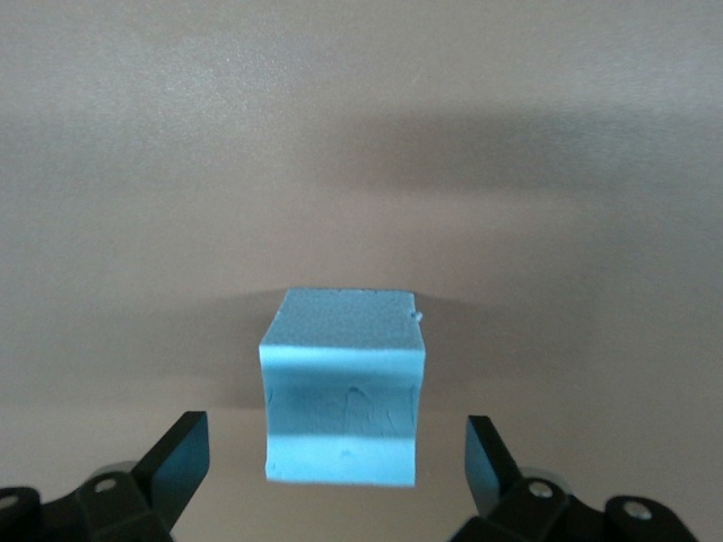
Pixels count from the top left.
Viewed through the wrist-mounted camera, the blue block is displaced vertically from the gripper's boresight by 2.5 centimetres up.
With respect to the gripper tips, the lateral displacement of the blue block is 0.2 centimetres to the right.
